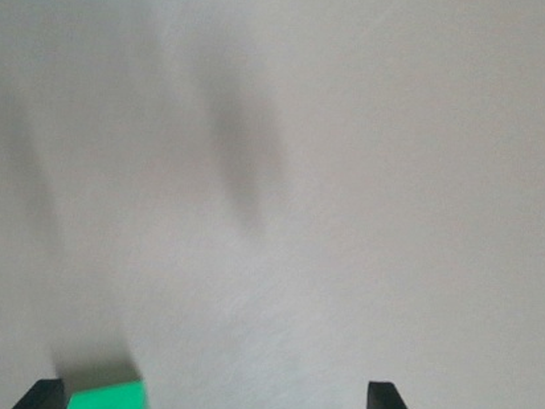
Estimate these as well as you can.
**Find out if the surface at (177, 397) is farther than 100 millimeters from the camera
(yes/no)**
yes

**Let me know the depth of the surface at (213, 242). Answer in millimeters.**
243

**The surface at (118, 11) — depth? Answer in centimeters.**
21.9

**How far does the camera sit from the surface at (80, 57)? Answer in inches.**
8.7

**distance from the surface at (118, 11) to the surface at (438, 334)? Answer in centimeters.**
21.7

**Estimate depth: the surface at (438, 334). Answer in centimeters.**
26.3

